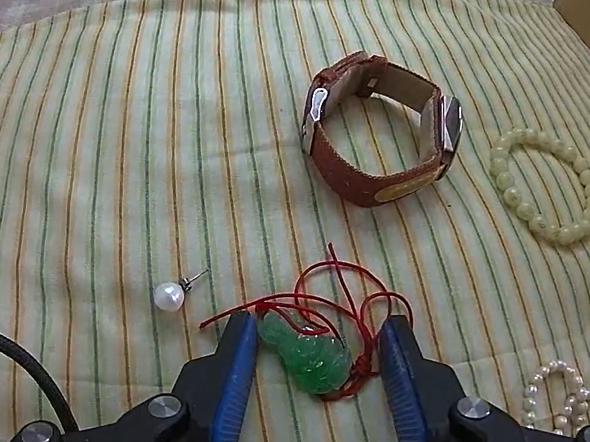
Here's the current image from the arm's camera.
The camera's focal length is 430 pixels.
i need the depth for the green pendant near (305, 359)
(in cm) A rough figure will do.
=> 12 cm
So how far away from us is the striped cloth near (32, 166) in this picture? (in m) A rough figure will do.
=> 0.13 m
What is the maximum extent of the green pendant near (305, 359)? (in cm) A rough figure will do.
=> 3 cm
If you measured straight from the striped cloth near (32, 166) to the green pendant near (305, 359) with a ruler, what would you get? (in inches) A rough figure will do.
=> 5 in
